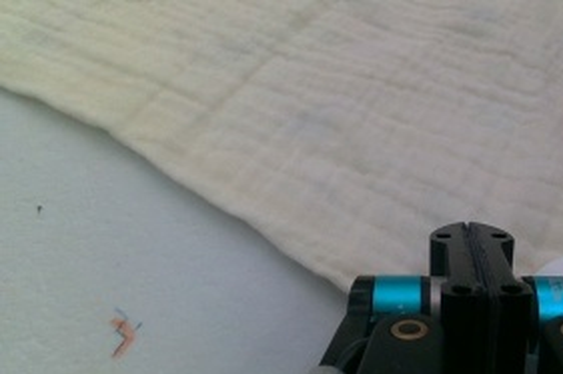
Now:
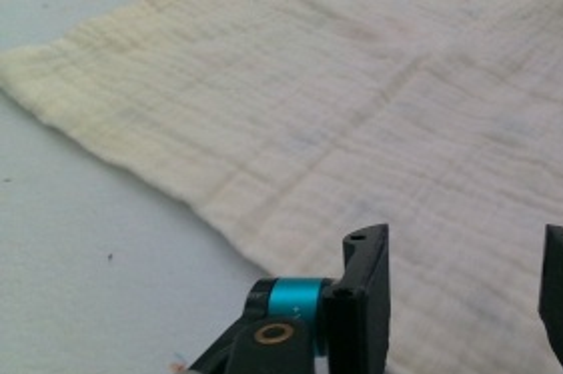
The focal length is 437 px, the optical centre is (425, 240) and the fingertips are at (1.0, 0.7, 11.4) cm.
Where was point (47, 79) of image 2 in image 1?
out of view
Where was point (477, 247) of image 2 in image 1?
[433, 149]
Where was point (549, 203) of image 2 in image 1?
[518, 97]
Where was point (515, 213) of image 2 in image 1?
[478, 109]
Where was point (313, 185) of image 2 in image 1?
[248, 98]
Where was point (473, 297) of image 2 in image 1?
[429, 203]
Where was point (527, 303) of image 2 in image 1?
[488, 205]
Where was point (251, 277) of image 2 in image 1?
[183, 204]
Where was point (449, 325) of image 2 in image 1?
[406, 237]
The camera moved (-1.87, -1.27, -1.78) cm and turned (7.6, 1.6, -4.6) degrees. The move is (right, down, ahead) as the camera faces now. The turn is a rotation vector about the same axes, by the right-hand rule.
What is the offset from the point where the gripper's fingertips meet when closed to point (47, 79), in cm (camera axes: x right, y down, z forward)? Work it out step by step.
In image 1: out of view, so can't triangulate
Estimated depth ≈ 19.9 cm
Right of the camera ≈ -17.4 cm
Down from the camera ≈ -7.4 cm
From the fingertips = (right, down, depth) − fingertips = (-17.4, -7.4, 19.9) − (1.0, 0.7, 11.4) = (-18.4, -8.1, 8.5) cm
Is that point where the fingertips would close? no
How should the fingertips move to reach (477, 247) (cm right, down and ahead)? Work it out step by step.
In image 1: (433, 149)
Lens distortion: small
With the camera's turn undone = (433, 149) rotated by (-7.6, -1.6, 4.6) degrees = (426, 209)
Disparity in x = 426 − 477 = -51 px
Pixels from centre = 426 − 425 = 1 px
Depth = (focal length × move right − pixels from centre × move ahead) ÷ disparity = (437 × (-1.87) − 1 × (-1.78)) ÷ (-51) = (-817.19 − (-1.78)) ÷ (-51) = -815.41 ÷ (-51) = 16.0 cm
Right of the camera = (x − centre x) × depth ÷ focal length = (477 − 425) × 16.0 ÷ 437 = 1.9 cm
Down from the camera = (y − centre y) × depth ÷ focal length = (247 − 240) × 16.0 ÷ 437 = 0.3 cm
From the fingertips = (right, down, depth) − fingertips = (1.9, 0.3, 16.0) − (1.0, 0.7, 11.4) = (0.9, -0.4, 4.6) cm
Is that point where the fingertips would close? no
